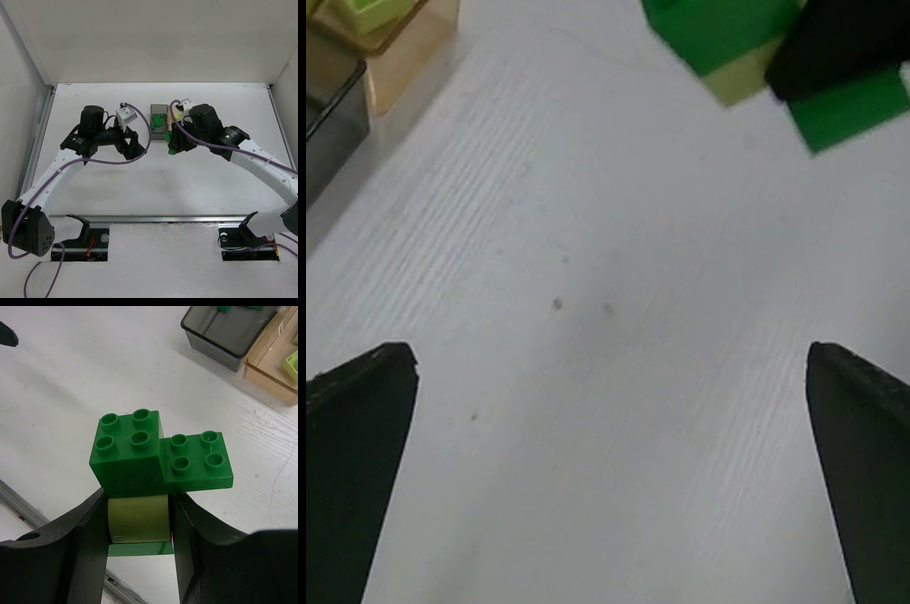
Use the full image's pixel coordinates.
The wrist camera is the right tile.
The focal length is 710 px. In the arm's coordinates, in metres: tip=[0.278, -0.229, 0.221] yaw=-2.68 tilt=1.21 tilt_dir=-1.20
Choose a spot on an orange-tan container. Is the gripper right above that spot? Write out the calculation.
Orange-tan container: at (422, 22)
Spot straight below the gripper: (518, 443)
Offset right in the image: about -0.060 m
Offset up in the image: about 0.191 m
Image right, in the arm's axes = (cos(yaw), sin(yaw)) = (cos(-2.68), sin(-2.68)) = (-0.895, -0.445)
Image up, in the arm's axes = (-sin(yaw), cos(yaw)) = (0.445, -0.895)
Move = offset right * image right + offset up * image up = -0.060 * (-0.895, -0.445) + 0.191 * (0.445, -0.895) = (0.139, -0.144) m
Target = tip + move = (0.278, -0.229) + (0.139, -0.144) = (0.417, -0.373) m
Length of the move = sqrt(0.139^2 + (-0.144)^2) = 0.200 m
Lined up (within 0.02 m)? 0.200 >= 0.02, so no
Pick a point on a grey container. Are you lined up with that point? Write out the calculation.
Grey container: at (306, 173)
Spot straight below the gripper: (518, 443)
Offset right in the image: about -0.104 m
Offset up in the image: about 0.113 m
Image right, in the arm's axes = (cos(yaw), sin(yaw)) = (cos(-2.68), sin(-2.68)) = (-0.895, -0.445)
Image up, in the arm's axes = (-sin(yaw), cos(yaw)) = (0.445, -0.895)
Move = offset right * image right + offset up * image up = -0.104 * (-0.895, -0.445) + 0.113 * (0.445, -0.895) = (0.143, -0.055) m
Target = tip + move = (0.278, -0.229) + (0.143, -0.055) = (0.421, -0.284) m
Length of the move = sqrt(0.143^2 + (-0.055)^2) = 0.153 m
Lined up (within 0.02 m)? 0.153 >= 0.02, so no
